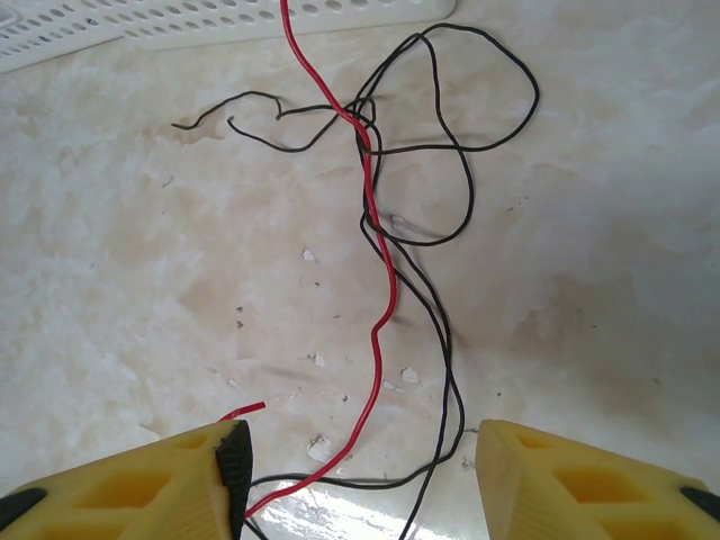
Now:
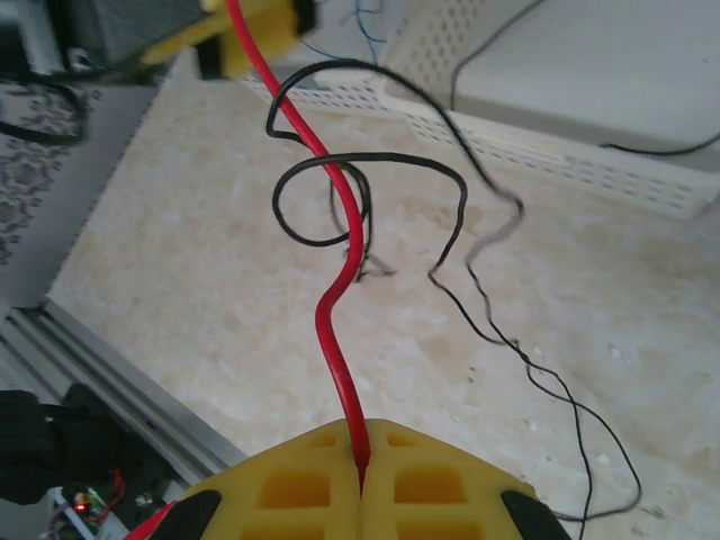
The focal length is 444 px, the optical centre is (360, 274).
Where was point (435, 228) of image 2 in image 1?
[178, 147]
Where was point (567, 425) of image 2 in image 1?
[361, 345]
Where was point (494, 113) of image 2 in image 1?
out of view
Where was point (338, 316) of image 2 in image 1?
[91, 297]
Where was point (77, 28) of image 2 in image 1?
moved
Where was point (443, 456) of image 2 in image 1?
on the gripper
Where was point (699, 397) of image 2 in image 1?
[510, 244]
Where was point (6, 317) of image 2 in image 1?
out of view
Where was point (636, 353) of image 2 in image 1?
[423, 214]
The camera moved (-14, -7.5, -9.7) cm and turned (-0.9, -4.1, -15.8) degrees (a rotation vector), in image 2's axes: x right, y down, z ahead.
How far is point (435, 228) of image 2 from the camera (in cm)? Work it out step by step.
Same point in image 1: (178, 147)
Lens distortion: small
Without the rotation = (178, 147) rotated by (0.9, 4.1, 15.8) degrees = (254, 103)
Parallax in x = 254 - 435 = -181 px
Pixels from centre = 254 - 360 = -106 px
Depth = (focal length * move right - pixels from centre * move ahead) / parallax = (444 * (-14) - (-106) * (-9.7)) / (-181) = (-6216 - 1028.2) / (-181) = -7244.2 / (-181) = 40.0 cm
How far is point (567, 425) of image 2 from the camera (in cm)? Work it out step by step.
Same point in image 1: (361, 345)
Lens distortion: small
Without the rotation = (361, 345) rotated by (0.9, 4.1, 15.8) degrees = (374, 340)
Parallax in x = 374 - 567 = -193 px
Pixels from centre = 374 - 360 = 14 px
Depth = (focal length * move right - pixels from centre * move ahead) / parallax = (444 * (-14) - 14 * (-9.7)) / (-193) = (-6216 - (-135.8)) / (-193) = -6080.2 / (-193) = 31.5 cm
